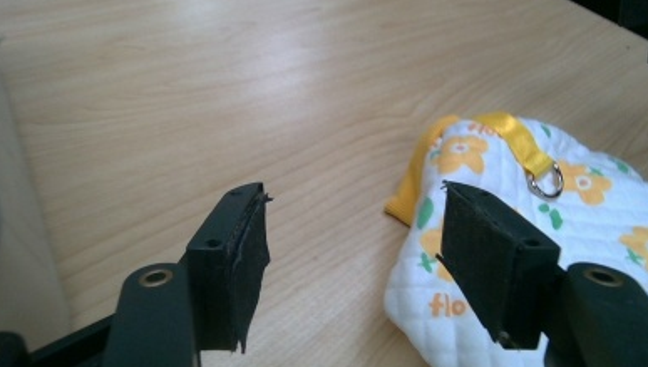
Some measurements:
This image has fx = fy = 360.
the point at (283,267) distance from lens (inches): 7.1
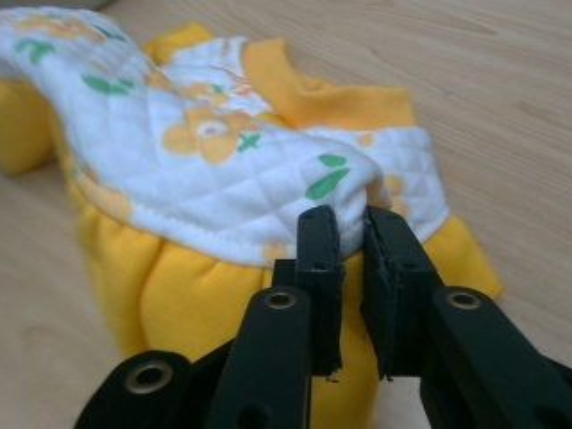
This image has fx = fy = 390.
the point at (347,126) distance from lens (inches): 6.5
